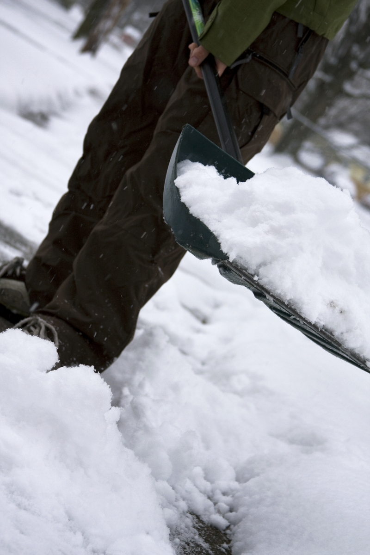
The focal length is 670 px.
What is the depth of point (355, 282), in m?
1.31
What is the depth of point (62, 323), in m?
1.52
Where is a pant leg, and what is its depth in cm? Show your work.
Location: (141, 222)
Opposite edges: (66, 360), (291, 22)
Size in the image = sqrt((291 - 66)**2 + (360 - 22)**2) = 406 px
Physical size ~ 94.7 cm
Depth = focal length * physical size / size in the image = 670 * 94.7 / 406 = 156.3 cm
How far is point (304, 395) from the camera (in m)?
1.80
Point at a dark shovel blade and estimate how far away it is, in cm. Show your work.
Location: (173, 200)
Opposite edges: (192, 253), (200, 133)
Size in the image = sqrt((200 - 192)**2 + (253 - 133)**2) = 120 px
Physical size ~ 24.0 cm
Depth = focal length * physical size / size in the image = 670 * 24.0 / 120 = 134.0 cm
